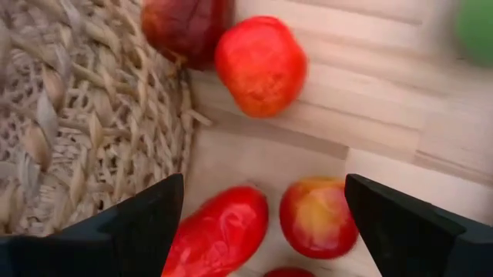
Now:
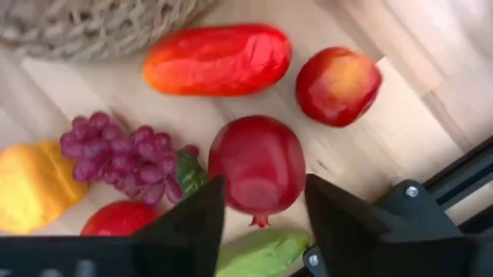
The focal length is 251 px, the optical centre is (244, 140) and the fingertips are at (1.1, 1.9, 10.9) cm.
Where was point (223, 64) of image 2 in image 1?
[207, 258]
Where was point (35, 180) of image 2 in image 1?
out of view
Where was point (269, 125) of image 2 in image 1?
out of view
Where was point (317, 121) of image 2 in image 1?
[316, 258]
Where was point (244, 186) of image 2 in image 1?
out of view
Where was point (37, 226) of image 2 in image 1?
out of view
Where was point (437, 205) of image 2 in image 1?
out of view
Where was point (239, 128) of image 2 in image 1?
out of view
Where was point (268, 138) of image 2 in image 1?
out of view
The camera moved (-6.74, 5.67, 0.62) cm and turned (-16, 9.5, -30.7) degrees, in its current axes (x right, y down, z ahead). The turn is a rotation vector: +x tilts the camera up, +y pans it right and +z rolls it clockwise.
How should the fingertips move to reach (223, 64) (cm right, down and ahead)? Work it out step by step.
In image 1: (207, 258)
Lens distortion: small
With the camera's turn undone = (207, 258) rotated by (16, -9.5, 30.7) degrees = (132, 143)
Shift in x = 132 − 223 = -91 px
Pixels from centre = 132 − 244 = -112 px
Depth = (focal length × move right − pixels from centre × move ahead) ÷ shift = (251 × (-6.74) − (-112) × 0.62) ÷ (-91) = (-1691.74 − (-69.44)) ÷ (-91) = -1622.3 ÷ (-91) = 17.8 cm
Right of the camera = (x − centre x) × depth ÷ focal length = (223 − 244) × 17.8 ÷ 251 = -1.5 cm
Down from the camera = (y − centre y) × depth ÷ focal length = (64 − 140) × 17.8 ÷ 251 = -5.4 cm
Offset = (right, down, depth) − fingertips = (-1.5, -5.4, 17.8) − (1.1, 1.9, 10.9) = (-2.6, -7.3, 6.9) cm
Would closing now pinch that exact spot? no
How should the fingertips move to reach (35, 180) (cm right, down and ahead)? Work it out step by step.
In image 1: out of view, so can't triangulate
Depth by eye ≈ 20.8 cm
Right of the camera ≈ -17.6 cm
Down from the camera ≈ 3.4 cm
Offset = (right, down, depth) − fingertips = (-17.6, 3.4, 20.8) − (1.1, 1.9, 10.9) = (-18.7, 1.5, 9.9) cm
Would closing now pinch that exact spot? no
